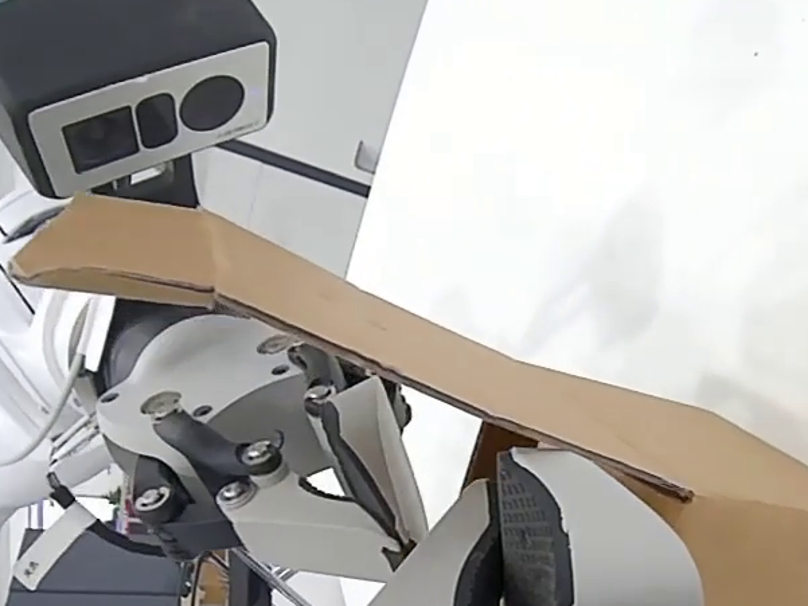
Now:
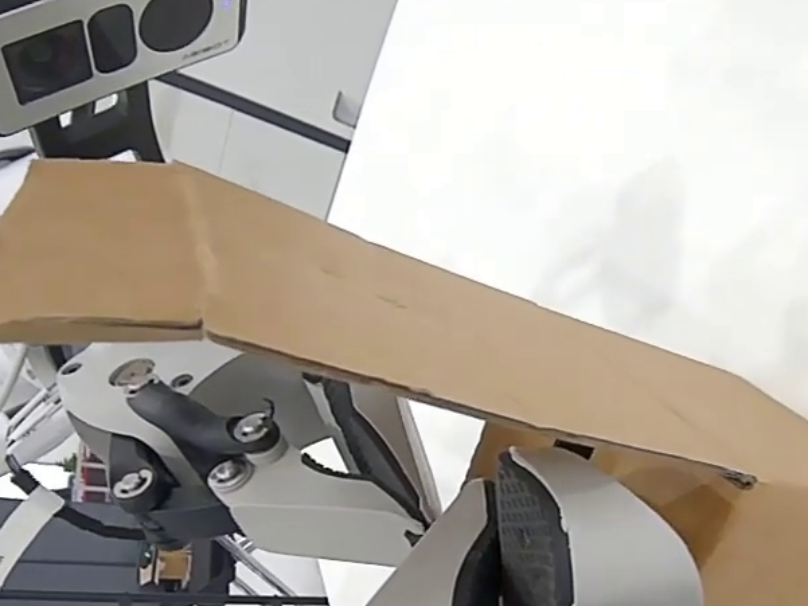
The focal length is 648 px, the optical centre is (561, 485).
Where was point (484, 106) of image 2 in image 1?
[488, 160]
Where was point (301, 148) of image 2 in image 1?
[324, 194]
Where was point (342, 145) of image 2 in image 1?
[362, 190]
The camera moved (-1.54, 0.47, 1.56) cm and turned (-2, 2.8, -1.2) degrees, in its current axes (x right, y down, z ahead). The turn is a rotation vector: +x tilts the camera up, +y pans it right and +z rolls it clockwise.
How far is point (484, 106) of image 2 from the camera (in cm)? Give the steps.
Same point in image 1: (488, 160)
Lens distortion: small
Corrected for the turn = (488, 160) rotated by (2, -2.8, 1.2) degrees = (461, 127)
Disparity in x = 461 − 484 = -23 px
Pixels from centre = 461 − 561 = -100 px
Depth = (focal length × move right − pixels from centre × move ahead) ÷ disparity = (648 × (-1.54) − (-100) × 1.56) ÷ (-23) = (-997.92 − (-156)) ÷ (-23) = -841.92 ÷ (-23) = 36.6 cm
